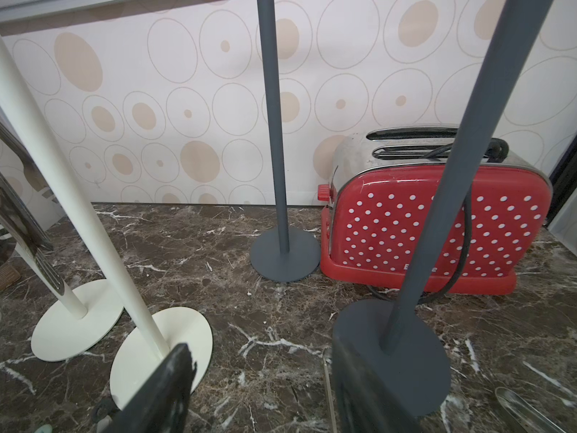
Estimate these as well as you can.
Operator: Find: distance between gripper tips and the red polka-dot toaster. Roughly is fine.
Robot: 269 mm
